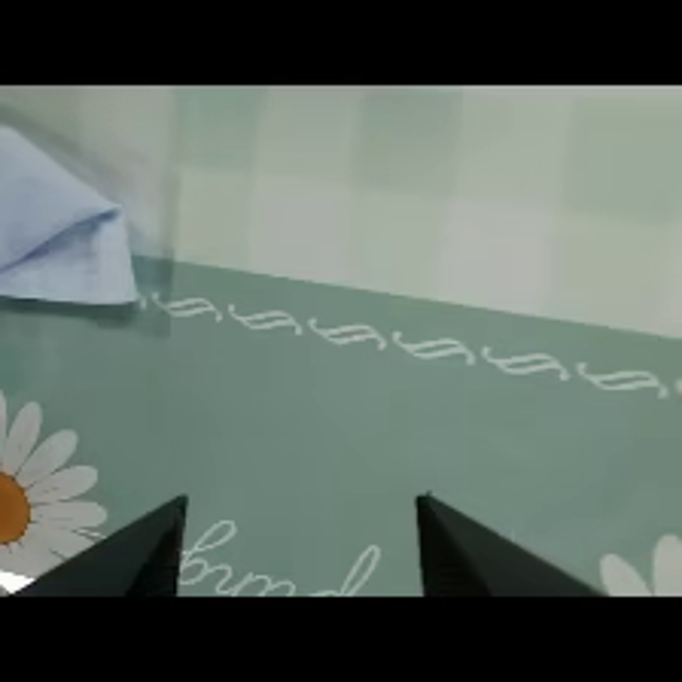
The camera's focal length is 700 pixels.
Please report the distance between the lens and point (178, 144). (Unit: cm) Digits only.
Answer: 31.0
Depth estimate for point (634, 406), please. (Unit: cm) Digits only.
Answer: 28.4
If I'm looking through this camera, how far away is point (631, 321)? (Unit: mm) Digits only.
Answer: 281
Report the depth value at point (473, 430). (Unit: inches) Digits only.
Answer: 11.8
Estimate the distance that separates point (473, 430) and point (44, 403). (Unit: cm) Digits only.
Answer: 20.4
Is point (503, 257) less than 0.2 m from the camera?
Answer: nope
